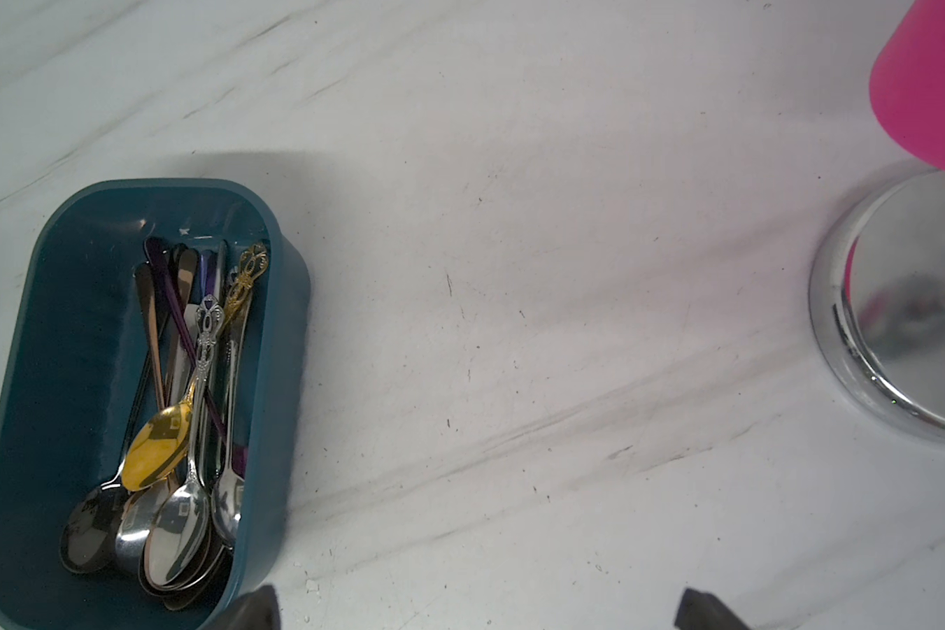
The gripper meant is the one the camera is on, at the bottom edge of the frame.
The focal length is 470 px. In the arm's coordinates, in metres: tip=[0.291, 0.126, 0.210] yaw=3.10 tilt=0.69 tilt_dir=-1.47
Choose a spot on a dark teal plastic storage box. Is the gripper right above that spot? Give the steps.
Dark teal plastic storage box: pixel (77, 352)
Going straight down, the gripper lands at: (516, 515)
Offset right in the image ~ -0.287 m
Offset up in the image ~ 0.092 m
Image right, in the arm's axes = (cos(yaw), sin(yaw)) = (cos(3.10), sin(3.10)) = (-0.999, 0.042)
Image up, in the arm's axes = (-sin(yaw), cos(yaw)) = (-0.042, -0.999)
Move = offset right * image right + offset up * image up = -0.287 * (-0.999, 0.042) + 0.092 * (-0.042, -0.999) = (0.283, -0.104) m
New position = tip + move = (0.291, 0.126) + (0.283, -0.104) = (0.574, 0.022) m
Length of the move = sqrt(0.283**2 + (-0.104)**2) = 0.302 m
Lined up (within 0.02 m)? 0.302 >= 0.02, so no
